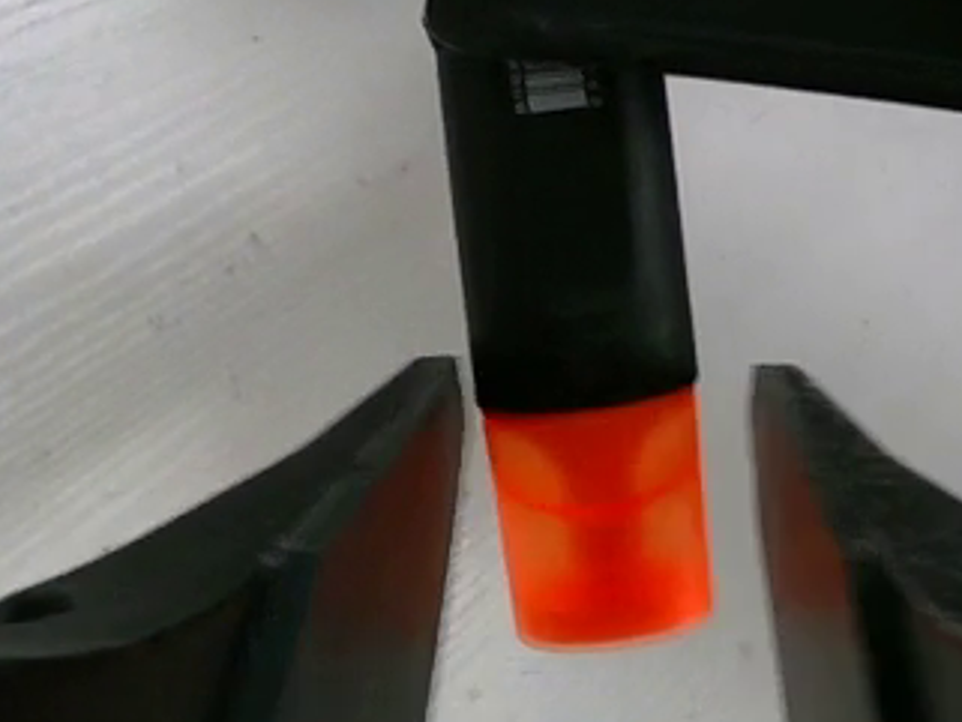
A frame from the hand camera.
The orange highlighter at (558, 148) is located 0.034 m from the end effector's fingertips.
